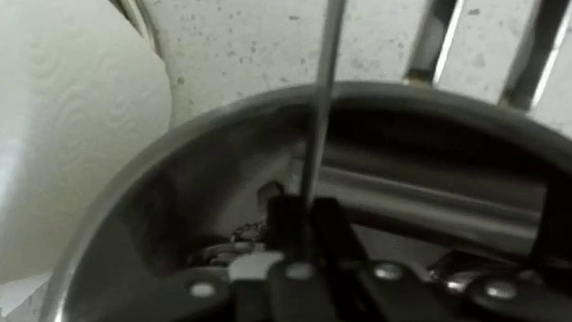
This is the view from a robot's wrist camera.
The camera sees the point at <277, 315> at a depth of 11.1 centimeters.
The point at <15, 75> appears at a camera distance of 17.7 centimeters.
From the viewpoint of this photo, the point at <300, 285> is 12.4 centimeters away.
Relative to the point at <379, 218>, the point at <461, 50> is further back by 7.8 centimeters.
The distance between the lens and the point at <125, 133> is 23.6 centimeters.
In this image, the depth of the point at <479, 234> is roughly 16.9 centimeters.
